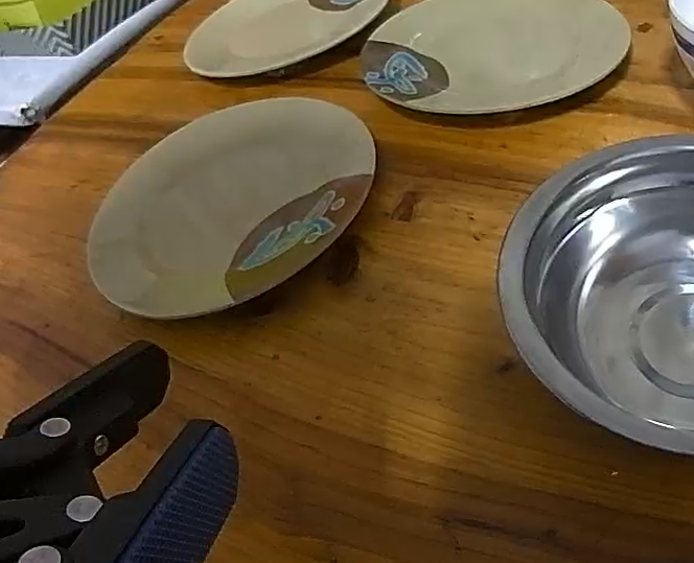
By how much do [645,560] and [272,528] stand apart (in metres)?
0.114

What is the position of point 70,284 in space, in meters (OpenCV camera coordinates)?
(-0.145, 0.003, 0.312)

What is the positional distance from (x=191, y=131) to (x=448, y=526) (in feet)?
0.846

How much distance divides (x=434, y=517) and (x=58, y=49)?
22.59 inches

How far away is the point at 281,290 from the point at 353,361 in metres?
0.052

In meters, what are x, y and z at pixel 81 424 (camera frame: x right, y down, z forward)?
(-0.060, 0.031, 0.132)

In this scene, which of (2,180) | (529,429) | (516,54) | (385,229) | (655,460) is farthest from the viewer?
(2,180)

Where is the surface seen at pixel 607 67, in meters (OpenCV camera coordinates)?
(0.124, -0.105, 0.280)

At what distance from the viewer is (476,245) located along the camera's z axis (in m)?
0.253

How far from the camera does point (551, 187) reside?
0.207m

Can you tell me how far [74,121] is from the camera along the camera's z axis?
17.54 inches

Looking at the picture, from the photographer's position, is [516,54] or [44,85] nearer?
[516,54]

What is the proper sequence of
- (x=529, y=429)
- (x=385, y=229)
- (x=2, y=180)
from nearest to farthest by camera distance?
(x=529, y=429) < (x=385, y=229) < (x=2, y=180)

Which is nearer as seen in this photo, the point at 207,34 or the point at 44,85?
the point at 207,34

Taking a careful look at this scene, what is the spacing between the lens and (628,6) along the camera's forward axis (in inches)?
14.06

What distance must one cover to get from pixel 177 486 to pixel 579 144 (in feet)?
0.803

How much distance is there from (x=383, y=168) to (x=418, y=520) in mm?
172

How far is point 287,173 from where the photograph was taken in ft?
1.018

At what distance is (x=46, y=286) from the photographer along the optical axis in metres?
0.318

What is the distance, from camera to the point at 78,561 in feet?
0.249

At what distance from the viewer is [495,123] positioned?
30.3cm

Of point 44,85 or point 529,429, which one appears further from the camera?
point 44,85

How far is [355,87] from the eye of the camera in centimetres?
36.2
